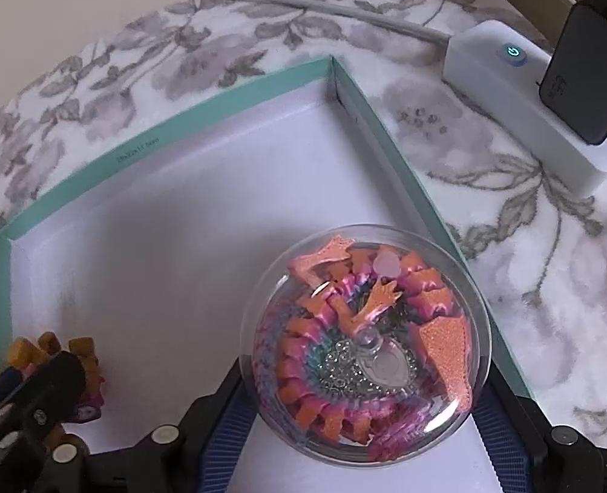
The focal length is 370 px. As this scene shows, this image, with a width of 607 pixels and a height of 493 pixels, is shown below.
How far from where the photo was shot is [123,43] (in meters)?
0.273

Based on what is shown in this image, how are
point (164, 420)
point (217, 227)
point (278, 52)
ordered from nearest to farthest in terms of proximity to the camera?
1. point (164, 420)
2. point (217, 227)
3. point (278, 52)

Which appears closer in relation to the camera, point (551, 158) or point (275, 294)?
point (275, 294)

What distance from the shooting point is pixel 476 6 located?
0.735 ft

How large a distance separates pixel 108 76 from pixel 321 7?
17.7cm

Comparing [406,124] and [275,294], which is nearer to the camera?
[275,294]

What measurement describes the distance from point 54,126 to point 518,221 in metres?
0.335

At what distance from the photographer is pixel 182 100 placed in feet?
0.725

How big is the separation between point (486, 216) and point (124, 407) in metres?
0.194

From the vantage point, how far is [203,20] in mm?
260

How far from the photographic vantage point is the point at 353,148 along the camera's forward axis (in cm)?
18.1

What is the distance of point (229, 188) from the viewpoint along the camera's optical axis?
0.184 m

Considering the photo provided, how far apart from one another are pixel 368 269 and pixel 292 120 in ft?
0.403

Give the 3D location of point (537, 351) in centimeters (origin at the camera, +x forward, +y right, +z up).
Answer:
(13.1, 9.8, -4.5)

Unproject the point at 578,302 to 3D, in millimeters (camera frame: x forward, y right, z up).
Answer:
(134, 123, -25)

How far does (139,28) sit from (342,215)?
0.277 m

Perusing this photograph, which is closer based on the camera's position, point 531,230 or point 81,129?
point 531,230

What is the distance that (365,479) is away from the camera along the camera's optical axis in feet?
0.404

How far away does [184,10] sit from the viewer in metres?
0.274

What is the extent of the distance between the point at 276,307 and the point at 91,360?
0.106 m

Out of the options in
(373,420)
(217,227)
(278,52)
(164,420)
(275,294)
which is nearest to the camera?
(373,420)

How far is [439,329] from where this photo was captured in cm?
8.7

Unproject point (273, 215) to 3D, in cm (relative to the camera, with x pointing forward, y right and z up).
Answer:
(17.4, -1.4, 1.5)
